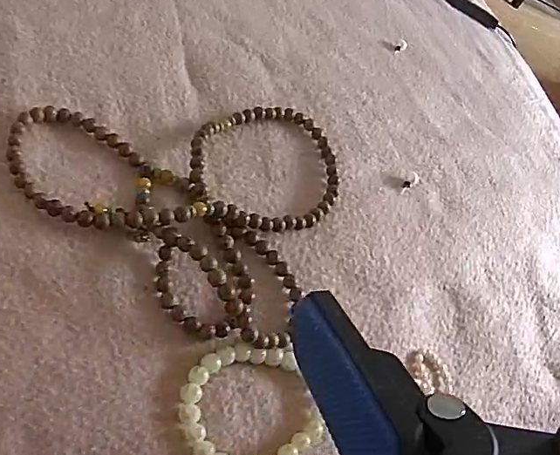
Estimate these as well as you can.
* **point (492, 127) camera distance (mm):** 403
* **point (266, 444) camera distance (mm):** 198
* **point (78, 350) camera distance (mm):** 179
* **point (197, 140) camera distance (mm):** 242
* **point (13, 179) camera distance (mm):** 196
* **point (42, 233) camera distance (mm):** 191
